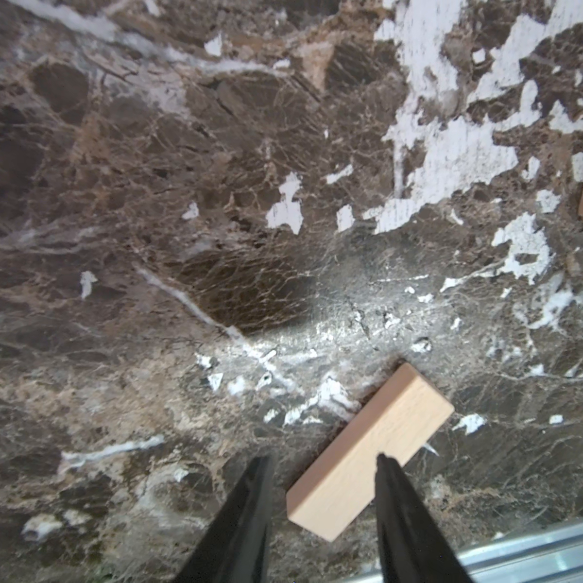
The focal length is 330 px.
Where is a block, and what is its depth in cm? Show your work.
Pixel: (407, 409)
Edge pixels: (302, 526), (430, 384)
Apparent span = √((430 - 302)² + (526 - 384)²) = 191 px
True span ≈ 8.9 cm
Distance = focal length × true span / apparent span = 330 × 8.9 / 191 = 15.4 cm
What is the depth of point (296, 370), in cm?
15.0
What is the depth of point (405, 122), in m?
0.128
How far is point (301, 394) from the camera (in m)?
0.154
